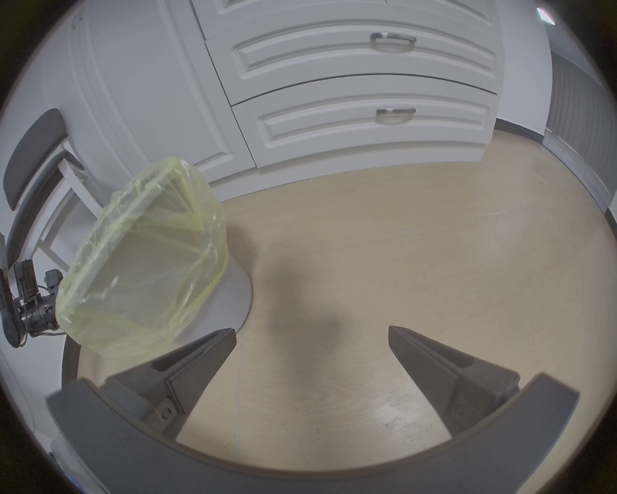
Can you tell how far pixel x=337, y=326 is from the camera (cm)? 23.2 cm.
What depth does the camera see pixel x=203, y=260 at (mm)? 160 mm.
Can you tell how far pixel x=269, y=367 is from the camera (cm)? 21.4 cm.
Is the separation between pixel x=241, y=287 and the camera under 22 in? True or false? True.
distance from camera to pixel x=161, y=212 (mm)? 110 mm.
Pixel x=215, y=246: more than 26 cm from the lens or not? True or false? False.
